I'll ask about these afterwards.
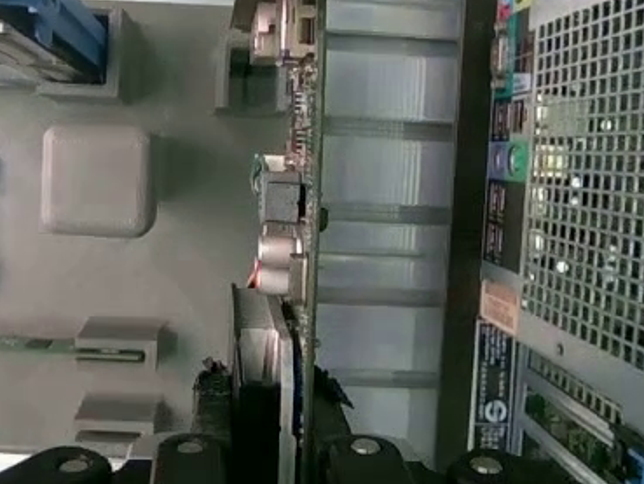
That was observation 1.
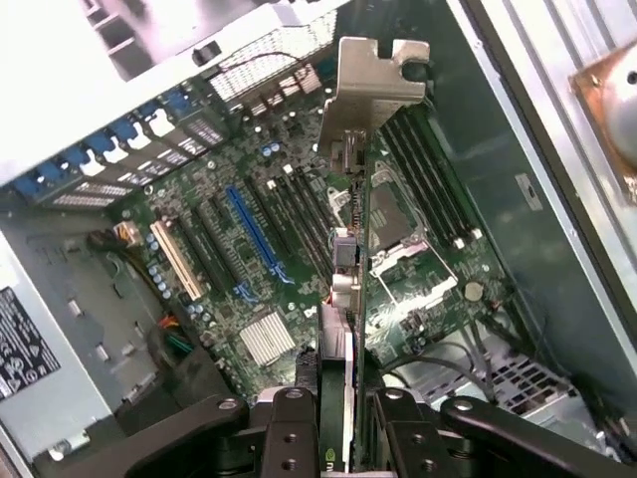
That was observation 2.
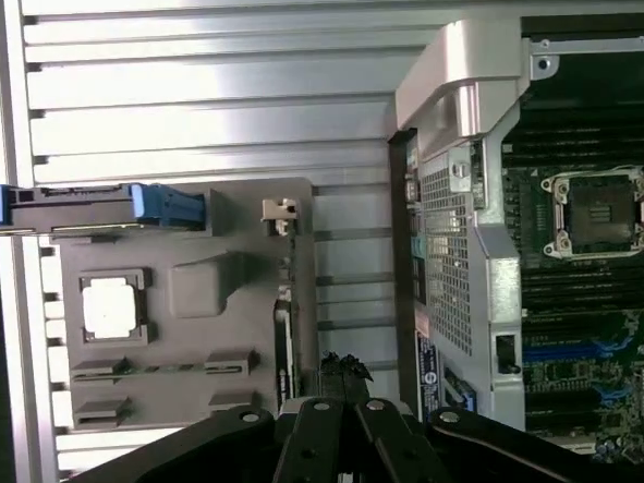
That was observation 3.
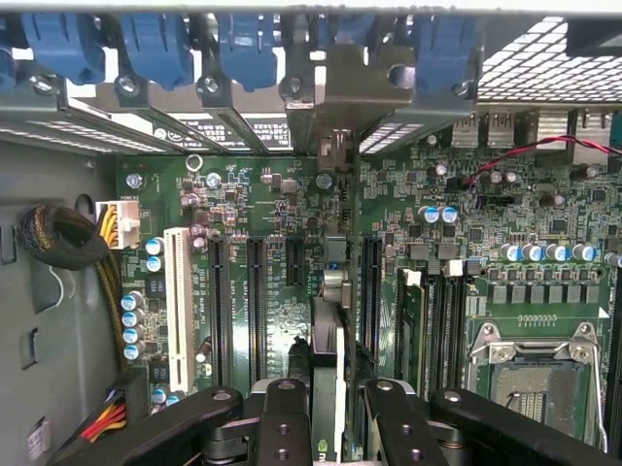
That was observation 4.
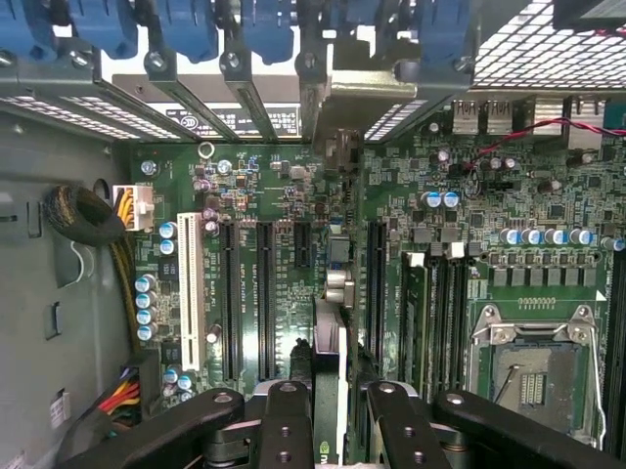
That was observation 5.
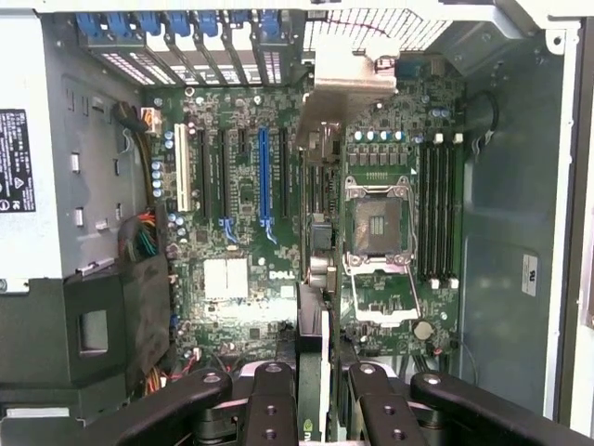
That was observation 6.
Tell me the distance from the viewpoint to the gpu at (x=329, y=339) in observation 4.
About 13.1 centimeters.

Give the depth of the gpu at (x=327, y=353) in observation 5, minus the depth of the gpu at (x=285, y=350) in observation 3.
-17.6 centimeters.

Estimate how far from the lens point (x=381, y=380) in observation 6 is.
About 10.0 centimeters.

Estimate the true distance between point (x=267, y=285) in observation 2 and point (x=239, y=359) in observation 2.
About 8.4 centimeters.

